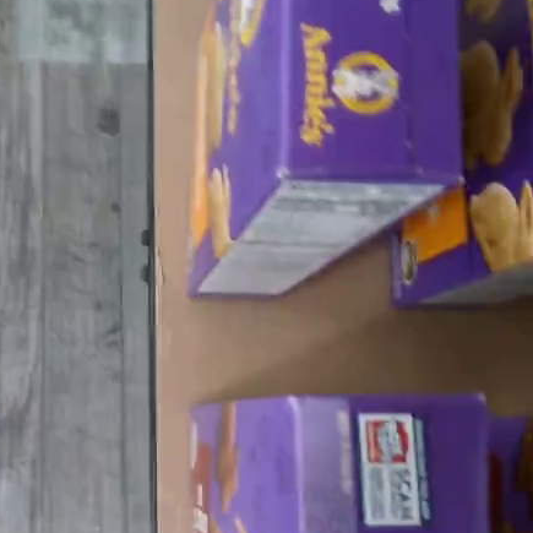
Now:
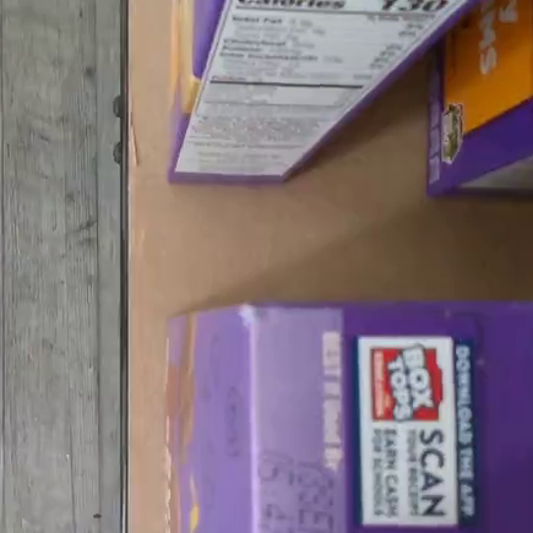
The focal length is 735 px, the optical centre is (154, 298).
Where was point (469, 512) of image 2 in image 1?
[427, 517]
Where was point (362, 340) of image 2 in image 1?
[360, 416]
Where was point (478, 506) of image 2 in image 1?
[432, 513]
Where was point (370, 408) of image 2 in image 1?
[367, 456]
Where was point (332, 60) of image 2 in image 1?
[325, 233]
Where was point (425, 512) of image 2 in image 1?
[401, 516]
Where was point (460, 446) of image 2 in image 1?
[419, 478]
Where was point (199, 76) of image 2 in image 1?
[234, 238]
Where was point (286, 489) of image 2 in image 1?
[320, 506]
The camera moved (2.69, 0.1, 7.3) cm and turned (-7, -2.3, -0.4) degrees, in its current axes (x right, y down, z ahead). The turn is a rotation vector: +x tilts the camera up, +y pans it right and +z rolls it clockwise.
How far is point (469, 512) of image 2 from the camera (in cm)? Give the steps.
Match in image 1: (427, 517)
Lens distortion: small
With the camera's turn undone = (427, 517) rotated by (7, 2.3, 0.4) degrees = (452, 427)
Parallax in y = 427 - 512 = -85 px
Pixels from centre = 427 - 298 = 129 px
Depth = (focal length * move down - pixels from centre * move ahead) / parallax = (735 * 0.1 - 129 * 7.3) / (-85) = (73.5 - 941.7) / (-85) = -868.2 / (-85) = 10.2 cm
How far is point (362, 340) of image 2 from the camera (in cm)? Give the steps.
Match in image 1: (360, 416)
Lens distortion: small
With the camera's turn undone = (360, 416) rotated by (7, 2.3, 0.4) degrees = (389, 328)
Parallax in x = 389 - 362 = 27 px
Pixels from centre = 389 - 154 = 235 px
Depth = (focal length * move right - pixels from centre * move ahead) / parallax = (735 * 2.69 - 235 * 7.3) / 27 = (1977.15 - 1715.5) / 27 = 261.65 / 27 = 9.7 cm
